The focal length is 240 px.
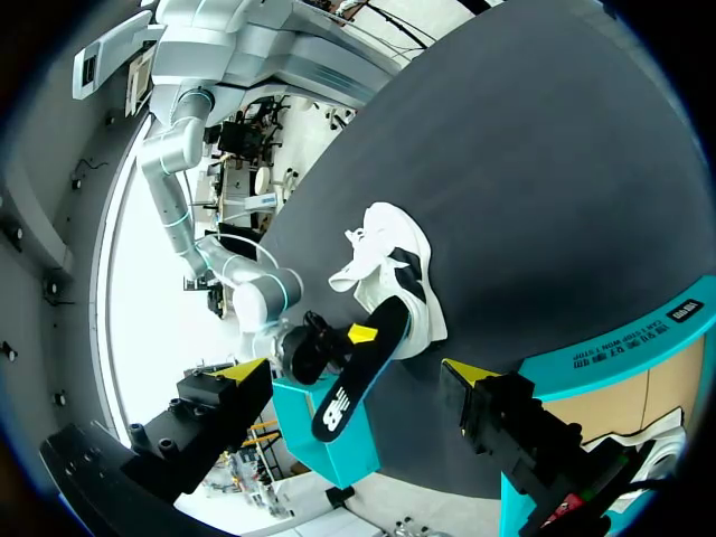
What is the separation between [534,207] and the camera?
0.257 m

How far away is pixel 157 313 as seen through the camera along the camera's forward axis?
7.214ft

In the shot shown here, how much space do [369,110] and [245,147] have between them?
3.085m

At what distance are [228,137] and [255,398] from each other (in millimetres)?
3457

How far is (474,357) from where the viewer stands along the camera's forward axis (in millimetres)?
336

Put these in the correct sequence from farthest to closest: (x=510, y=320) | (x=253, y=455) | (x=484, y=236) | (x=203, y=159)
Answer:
(x=203, y=159), (x=253, y=455), (x=484, y=236), (x=510, y=320)

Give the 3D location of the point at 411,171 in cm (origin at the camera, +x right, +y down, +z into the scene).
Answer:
(10.9, -20.2, 42.7)

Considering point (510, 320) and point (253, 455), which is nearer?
point (510, 320)

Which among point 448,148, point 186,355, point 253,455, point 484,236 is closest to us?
point 484,236

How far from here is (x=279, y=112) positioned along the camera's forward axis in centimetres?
317.0

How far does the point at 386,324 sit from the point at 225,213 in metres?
3.197

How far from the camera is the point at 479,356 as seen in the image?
12.98 inches

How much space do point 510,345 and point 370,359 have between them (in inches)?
8.41

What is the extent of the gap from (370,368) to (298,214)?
65.2cm

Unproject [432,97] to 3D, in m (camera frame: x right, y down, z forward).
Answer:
(0.156, -0.360, 0.365)

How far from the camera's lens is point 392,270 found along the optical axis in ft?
1.196

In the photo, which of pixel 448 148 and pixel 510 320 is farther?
pixel 448 148

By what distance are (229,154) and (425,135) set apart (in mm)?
3701

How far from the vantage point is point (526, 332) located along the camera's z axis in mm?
271

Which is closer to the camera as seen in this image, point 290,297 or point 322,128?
point 290,297

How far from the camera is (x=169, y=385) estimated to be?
199.2cm

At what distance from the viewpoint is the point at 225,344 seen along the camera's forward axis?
2671 millimetres

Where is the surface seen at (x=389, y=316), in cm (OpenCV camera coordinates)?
(5.2, 6.4, 35.5)
